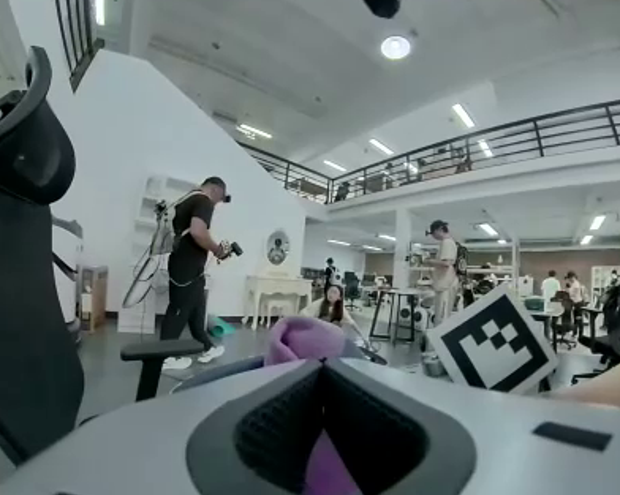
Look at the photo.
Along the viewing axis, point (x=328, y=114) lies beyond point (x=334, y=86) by 0.96 metres.
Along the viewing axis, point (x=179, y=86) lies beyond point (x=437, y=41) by 2.02 metres.
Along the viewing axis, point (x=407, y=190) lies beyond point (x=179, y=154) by 1.41 metres.
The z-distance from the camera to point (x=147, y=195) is 2.36 metres.
